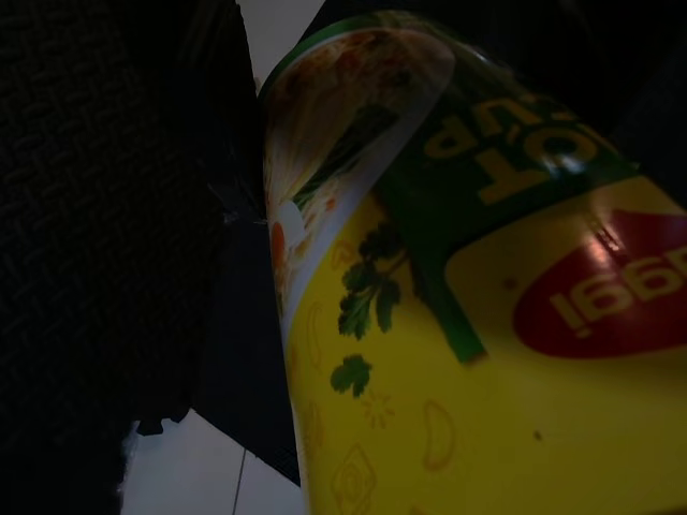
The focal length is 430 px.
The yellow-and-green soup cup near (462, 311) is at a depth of 56 mm.
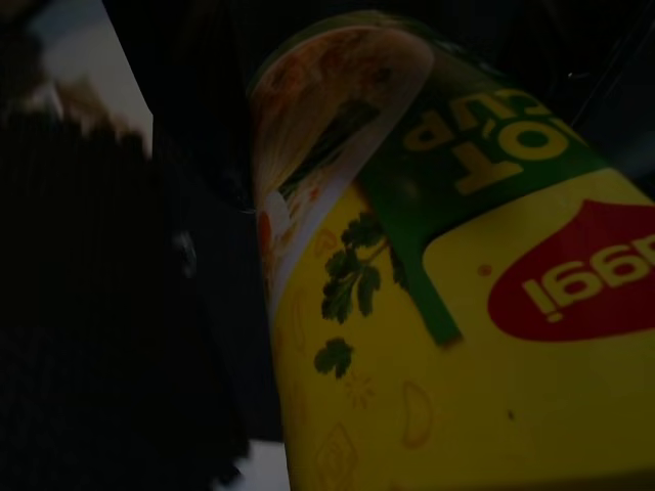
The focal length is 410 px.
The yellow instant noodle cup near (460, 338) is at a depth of 55 mm.
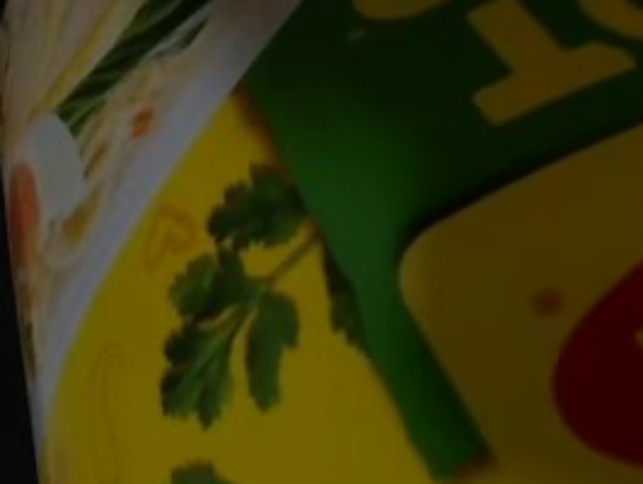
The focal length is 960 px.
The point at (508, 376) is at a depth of 56 mm.
